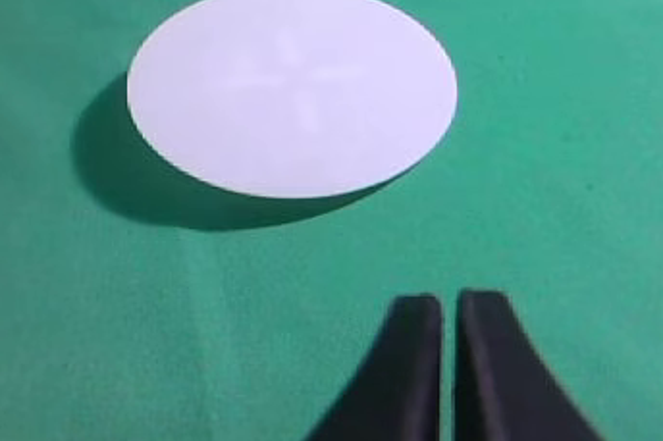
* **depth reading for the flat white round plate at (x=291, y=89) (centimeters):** 34.3
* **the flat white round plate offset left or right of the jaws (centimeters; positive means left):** 5.6
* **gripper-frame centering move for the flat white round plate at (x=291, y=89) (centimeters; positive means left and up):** [5.6, -4.1]
